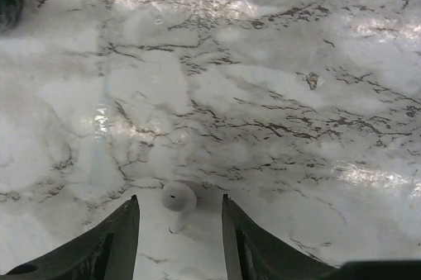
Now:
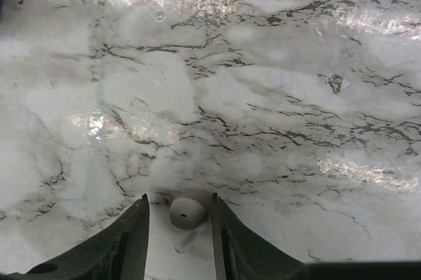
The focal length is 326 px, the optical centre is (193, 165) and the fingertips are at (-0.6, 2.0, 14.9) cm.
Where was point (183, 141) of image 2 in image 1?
[177, 131]
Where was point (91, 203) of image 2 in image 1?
[95, 186]
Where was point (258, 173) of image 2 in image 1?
[244, 161]
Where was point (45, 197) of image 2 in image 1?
[55, 180]
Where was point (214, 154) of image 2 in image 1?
[205, 143]
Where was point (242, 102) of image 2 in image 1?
[230, 97]
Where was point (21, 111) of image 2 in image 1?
[36, 101]
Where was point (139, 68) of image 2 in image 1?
[140, 64]
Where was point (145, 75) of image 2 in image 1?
[145, 71]
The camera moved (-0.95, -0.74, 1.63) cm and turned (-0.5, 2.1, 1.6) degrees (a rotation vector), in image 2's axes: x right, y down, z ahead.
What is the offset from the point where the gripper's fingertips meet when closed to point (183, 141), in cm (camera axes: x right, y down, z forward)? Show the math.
Same point in image 1: (177, 131)
Lens distortion: small
Corrected for the turn = (177, 131) rotated by (0.5, -2.1, -1.6) degrees = (164, 129)
Disparity in x = 164 − 183 = -19 px
Pixels from centre = 164 − 193 = -29 px
Depth = (focal length × move right − pixels from centre × move ahead) / disparity = (326 × (-0.95) − (-29) × 1.63) / (-19) = (-309.7 − (-47.27)) / (-19) = -262.43 / (-19) = 13.8 cm
Right of the camera = (x − centre x) × depth / focal length = (183 − 193) × 13.8 / 326 = -0.4 cm
Down from the camera = (y − centre y) × depth / focal length = (141 − 165) × 13.8 / 326 = -1.0 cm
From the fingertips = (right, down, depth) − fingertips = (-0.4, -1.0, 13.8) − (-0.6, 2.0, 14.9) = (0.2, -3.0, -1.1) cm
Would the fingertips close on that exact spot? no
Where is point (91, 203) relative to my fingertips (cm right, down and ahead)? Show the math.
Same point in image 1: (95, 186)
Lens distortion: small
Corrected for the turn = (95, 186) rotated by (0.5, -2.1, -1.6) degrees = (82, 186)
Disparity in y = 186 − 203 = -17 px
Pixels from centre = 186 − 165 = 21 px
Depth = (focal length × move down − pixels from centre × move ahead) / disparity = (326 × (-0.74) − 21 × 1.63) / (-17) = (-241.24 − 34.23) / (-17) = -275.47 / (-17) = 16.2 cm
Right of the camera = (x − centre x) × depth / focal length = (91 − 193) × 16.2 / 326 = -5.1 cm
Down from the camera = (y − centre y) × depth / focal length = (203 − 165) × 16.2 / 326 = 1.9 cm
From the fingertips = (right, down, depth) − fingertips = (-5.1, 1.9, 16.2) − (-0.6, 2.0, 14.9) = (-4.5, -0.1, 1.3) cm
Would the fingertips close on that exact spot? maybe
